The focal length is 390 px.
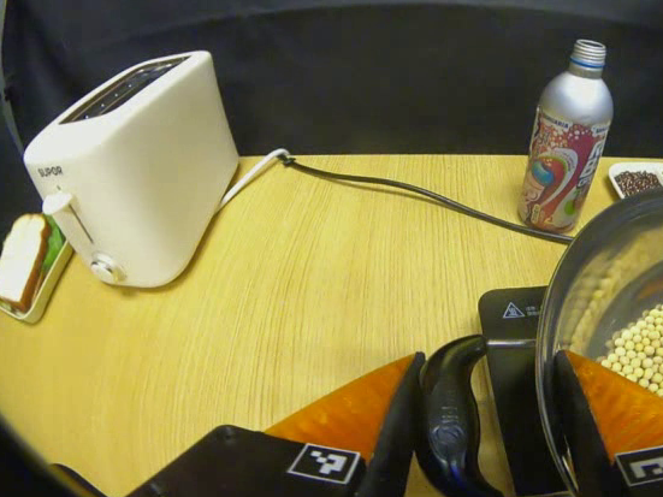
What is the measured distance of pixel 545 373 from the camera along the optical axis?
11.7 centimetres

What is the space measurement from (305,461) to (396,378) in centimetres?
6.3

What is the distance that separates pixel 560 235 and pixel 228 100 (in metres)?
0.475

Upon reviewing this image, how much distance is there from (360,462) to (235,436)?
0.035 m

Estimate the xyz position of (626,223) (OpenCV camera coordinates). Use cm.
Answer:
(15.0, -1.2, 15.5)

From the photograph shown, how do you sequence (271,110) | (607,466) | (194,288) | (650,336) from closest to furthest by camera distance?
(607,466) < (650,336) < (194,288) < (271,110)

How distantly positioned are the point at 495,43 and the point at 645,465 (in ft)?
1.672

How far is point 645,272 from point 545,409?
13.6 cm

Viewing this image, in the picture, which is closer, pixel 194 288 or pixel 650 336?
pixel 650 336

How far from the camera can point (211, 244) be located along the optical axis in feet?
1.166

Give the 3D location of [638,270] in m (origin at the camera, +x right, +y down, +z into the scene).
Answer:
(0.169, 0.020, 0.166)

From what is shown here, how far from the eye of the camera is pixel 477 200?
1.113 feet

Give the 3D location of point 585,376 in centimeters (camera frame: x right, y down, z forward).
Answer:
(8.2, 5.5, 10.6)

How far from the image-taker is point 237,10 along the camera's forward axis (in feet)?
1.355

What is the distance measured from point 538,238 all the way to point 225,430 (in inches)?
11.52

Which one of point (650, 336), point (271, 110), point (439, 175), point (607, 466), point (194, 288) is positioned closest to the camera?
point (607, 466)

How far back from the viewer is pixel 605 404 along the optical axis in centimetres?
8.8

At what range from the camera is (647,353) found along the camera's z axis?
150 millimetres

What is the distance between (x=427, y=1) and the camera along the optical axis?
373mm

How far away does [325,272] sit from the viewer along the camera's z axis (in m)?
0.310

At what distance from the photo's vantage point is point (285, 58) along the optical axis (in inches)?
17.93

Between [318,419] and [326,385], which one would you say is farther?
[326,385]

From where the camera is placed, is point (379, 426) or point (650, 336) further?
point (650, 336)
